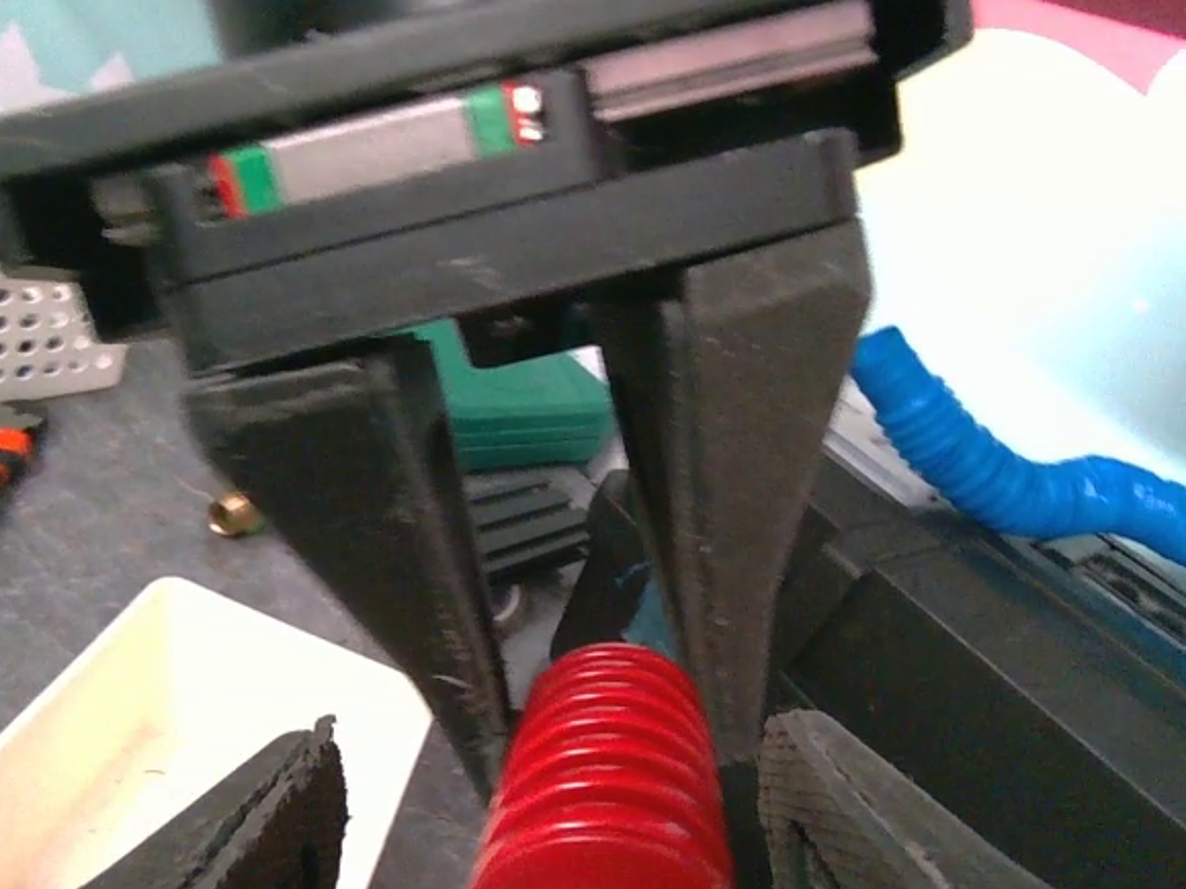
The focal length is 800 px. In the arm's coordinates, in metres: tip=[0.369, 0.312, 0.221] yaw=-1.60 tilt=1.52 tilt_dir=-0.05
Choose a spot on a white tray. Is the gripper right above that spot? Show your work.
White tray: pixel (183, 691)
Where the gripper would land: (532, 762)
Offset right in the image ≈ -0.069 m
Offset up in the image ≈ 0.153 m
Image right, in the arm's axes = (cos(yaw), sin(yaw)) = (cos(-1.60), sin(-1.60)) = (-0.029, -1.000)
Image up, in the arm's axes = (-sin(yaw), cos(yaw)) = (1.000, -0.029)
Move = offset right · image right + offset up · image up = -0.069 · (-0.029, -1.000) + 0.153 · (1.000, -0.029) = (0.155, 0.065) m
Target = tip + move = (0.369, 0.312) + (0.155, 0.065) = (0.524, 0.377) m
Distance to move = √(0.155² + 0.065²) = 0.168 m
Lined up (within 0.02 m)? 0.168 ≥ 0.02, so no
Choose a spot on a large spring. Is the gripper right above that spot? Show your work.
Large spring: pixel (601, 879)
Where the gripper would land: (532, 762)
Offset right in the image ≈ 0.004 m
Offset up in the image ≈ -0.019 m
Image right, in the arm's axes = (cos(yaw), sin(yaw)) = (cos(-1.60), sin(-1.60)) = (-0.029, -1.000)
Image up, in the arm's axes = (-sin(yaw), cos(yaw)) = (1.000, -0.029)
Move = offset right · image right + offset up · image up = 0.004 · (-0.029, -1.000) + (-0.019) · (1.000, -0.029) = (-0.019, -0.003) m
Target = tip + move = (0.369, 0.312) + (-0.019, -0.003) = (0.350, 0.309) m
Distance to move = √((-0.019)² + (-0.003)²) = 0.019 m
Lined up (within 0.02 m)? 0.019 < 0.02, so yes
